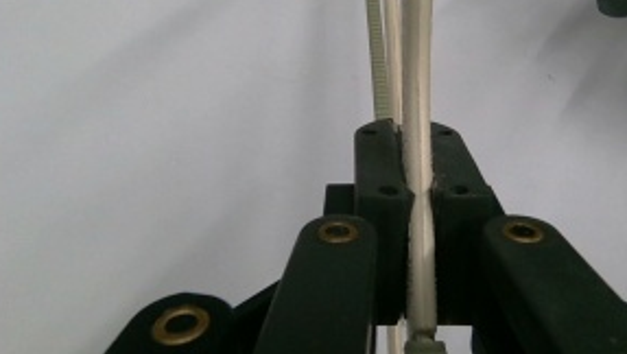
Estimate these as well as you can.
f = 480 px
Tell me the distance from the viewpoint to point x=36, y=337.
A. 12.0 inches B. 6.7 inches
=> B. 6.7 inches
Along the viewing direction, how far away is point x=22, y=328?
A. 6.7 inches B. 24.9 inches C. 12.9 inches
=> A. 6.7 inches
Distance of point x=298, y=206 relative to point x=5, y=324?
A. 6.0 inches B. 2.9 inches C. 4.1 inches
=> C. 4.1 inches
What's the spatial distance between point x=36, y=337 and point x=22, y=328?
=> 0.2 inches.
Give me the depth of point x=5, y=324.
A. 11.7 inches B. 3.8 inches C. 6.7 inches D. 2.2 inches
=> C. 6.7 inches
